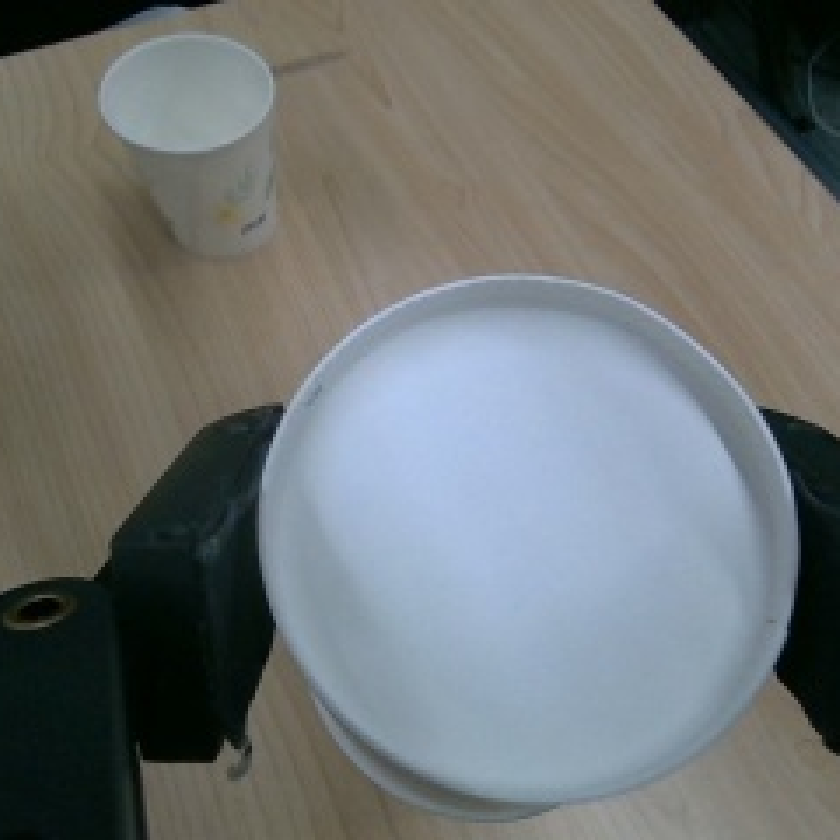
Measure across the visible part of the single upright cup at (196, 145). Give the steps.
Physical size ≈ 5.7 cm
Edge pixels: (127, 145), (271, 145)
Size in the image = 271 − 127 = 144 px
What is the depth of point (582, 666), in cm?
7.6
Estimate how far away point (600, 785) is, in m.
0.071
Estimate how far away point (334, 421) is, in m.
0.084
